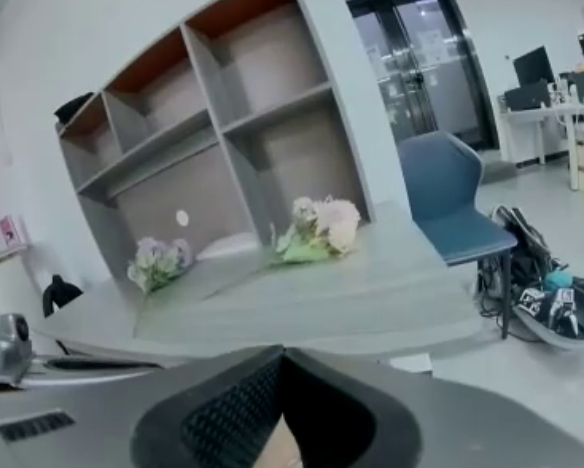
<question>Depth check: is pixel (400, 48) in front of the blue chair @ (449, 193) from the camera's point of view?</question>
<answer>no</answer>
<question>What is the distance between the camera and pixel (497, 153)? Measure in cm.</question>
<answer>258.5 centimeters</answer>
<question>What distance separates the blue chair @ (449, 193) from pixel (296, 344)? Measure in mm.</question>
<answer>1149 millimeters</answer>
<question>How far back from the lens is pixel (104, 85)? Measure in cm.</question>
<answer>50.4 centimeters</answer>
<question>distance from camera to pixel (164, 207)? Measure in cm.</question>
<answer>75.2 centimeters</answer>
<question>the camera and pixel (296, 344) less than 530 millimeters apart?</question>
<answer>yes</answer>
